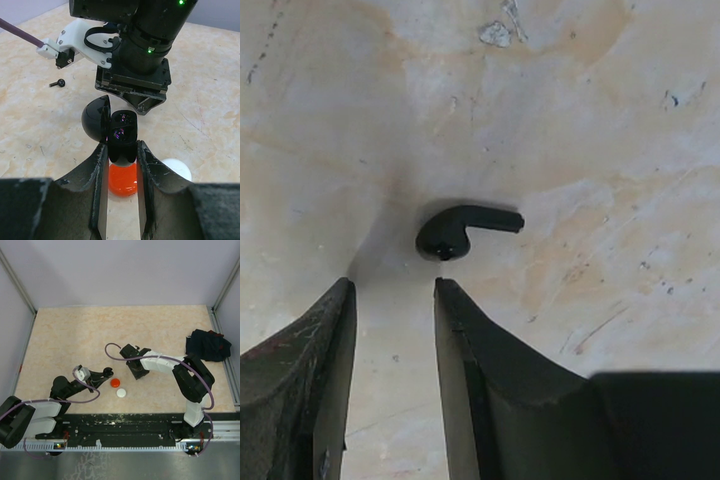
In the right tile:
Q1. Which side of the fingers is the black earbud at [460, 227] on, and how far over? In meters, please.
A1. 0.018 m to the right

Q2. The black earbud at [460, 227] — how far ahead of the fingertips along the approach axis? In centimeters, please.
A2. 1.1 cm

